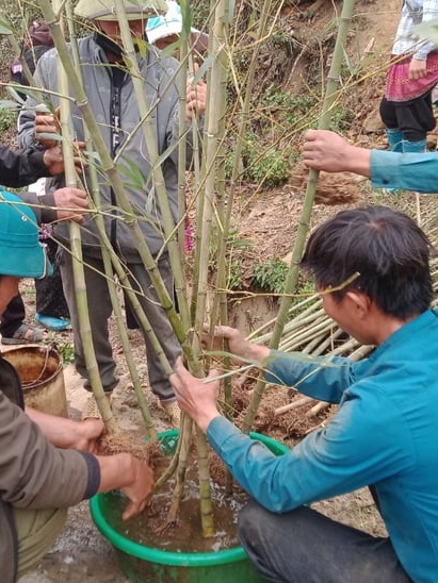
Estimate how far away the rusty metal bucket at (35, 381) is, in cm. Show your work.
Endpoints: (44, 345), (44, 413)
Actual size ≈ 29.2 cm
Size in pixels = 413 - 345 = 68 px
Focal length ≈ 650 px
Depth = focal length × actual size / size in pixels = 650 × 29.2 / 68 = 279.1 cm
